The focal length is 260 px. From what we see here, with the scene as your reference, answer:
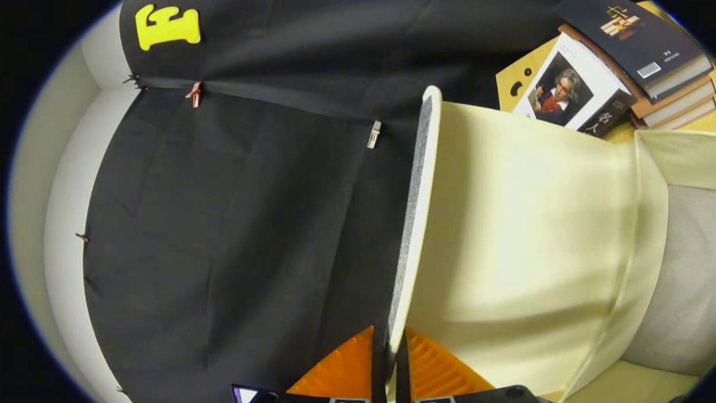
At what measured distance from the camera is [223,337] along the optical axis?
0.592m

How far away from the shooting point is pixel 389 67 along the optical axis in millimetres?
694

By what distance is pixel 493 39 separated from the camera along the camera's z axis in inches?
18.91

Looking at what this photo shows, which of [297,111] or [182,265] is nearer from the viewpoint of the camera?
[182,265]

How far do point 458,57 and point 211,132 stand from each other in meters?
0.816

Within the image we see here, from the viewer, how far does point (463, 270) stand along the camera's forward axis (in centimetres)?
15.1

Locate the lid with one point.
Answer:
(419, 195)

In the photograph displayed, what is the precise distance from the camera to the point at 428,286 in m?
0.150

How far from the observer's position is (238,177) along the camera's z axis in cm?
75.8

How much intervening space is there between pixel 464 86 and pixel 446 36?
0.691ft

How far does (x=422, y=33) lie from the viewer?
21.23 inches

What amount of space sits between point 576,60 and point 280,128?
84.5 cm

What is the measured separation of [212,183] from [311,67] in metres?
0.517

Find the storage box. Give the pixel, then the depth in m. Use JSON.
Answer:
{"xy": [537, 243], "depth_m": 0.150}

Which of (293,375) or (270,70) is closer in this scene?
(293,375)

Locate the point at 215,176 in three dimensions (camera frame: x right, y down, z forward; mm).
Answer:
(-451, -96, 738)

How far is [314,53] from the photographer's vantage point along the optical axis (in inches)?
26.61

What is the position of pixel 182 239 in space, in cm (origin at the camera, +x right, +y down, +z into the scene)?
(-53.0, 11.2, 65.0)

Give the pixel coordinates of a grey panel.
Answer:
(705, 275)

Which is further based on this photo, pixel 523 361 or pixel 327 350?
pixel 327 350
